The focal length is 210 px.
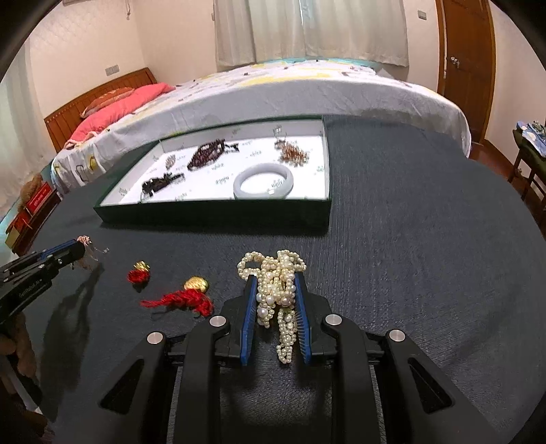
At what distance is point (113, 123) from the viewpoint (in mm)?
841

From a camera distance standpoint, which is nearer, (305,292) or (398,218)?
(305,292)

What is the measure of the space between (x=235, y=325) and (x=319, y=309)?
0.117 feet

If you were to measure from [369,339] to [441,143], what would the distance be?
1.473 feet

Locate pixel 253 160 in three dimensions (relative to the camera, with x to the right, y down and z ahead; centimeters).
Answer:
(-3.1, -9.6, 28.3)

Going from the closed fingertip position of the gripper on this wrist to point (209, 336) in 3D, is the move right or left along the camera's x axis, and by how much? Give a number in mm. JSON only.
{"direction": "left", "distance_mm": 25}

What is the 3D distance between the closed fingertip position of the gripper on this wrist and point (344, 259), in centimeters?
6.4

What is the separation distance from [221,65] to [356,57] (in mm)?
1177

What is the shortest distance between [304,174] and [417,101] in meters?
0.41

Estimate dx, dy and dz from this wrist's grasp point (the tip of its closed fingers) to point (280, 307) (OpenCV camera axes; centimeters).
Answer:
(0.2, 0.7, -1.8)

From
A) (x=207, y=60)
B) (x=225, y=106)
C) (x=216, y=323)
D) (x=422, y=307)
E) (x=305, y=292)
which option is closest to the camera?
(x=216, y=323)

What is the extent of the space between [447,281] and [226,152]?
0.34 meters

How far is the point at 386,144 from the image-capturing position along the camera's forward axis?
0.961 feet

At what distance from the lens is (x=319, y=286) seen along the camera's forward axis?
0.15 meters

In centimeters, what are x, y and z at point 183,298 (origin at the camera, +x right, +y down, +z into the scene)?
(-7.1, 5.3, 14.3)

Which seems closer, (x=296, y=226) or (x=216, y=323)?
(x=216, y=323)

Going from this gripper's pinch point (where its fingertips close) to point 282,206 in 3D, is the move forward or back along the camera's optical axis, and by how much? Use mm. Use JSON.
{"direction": "forward", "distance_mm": 39}

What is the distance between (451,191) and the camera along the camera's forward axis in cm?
19.6

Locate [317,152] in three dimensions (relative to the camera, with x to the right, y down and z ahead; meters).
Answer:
(0.058, -0.106, 0.275)

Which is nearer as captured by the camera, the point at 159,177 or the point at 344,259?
the point at 344,259

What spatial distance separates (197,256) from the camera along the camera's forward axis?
18.3 cm

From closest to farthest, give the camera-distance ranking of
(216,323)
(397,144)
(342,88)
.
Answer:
1. (216,323)
2. (397,144)
3. (342,88)

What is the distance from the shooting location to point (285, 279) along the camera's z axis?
0.11 metres

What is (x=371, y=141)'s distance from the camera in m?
0.30

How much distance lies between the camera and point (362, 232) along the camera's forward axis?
0.18 meters

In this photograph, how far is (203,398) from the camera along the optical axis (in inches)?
1.54

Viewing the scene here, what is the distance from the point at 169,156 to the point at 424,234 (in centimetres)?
40.1
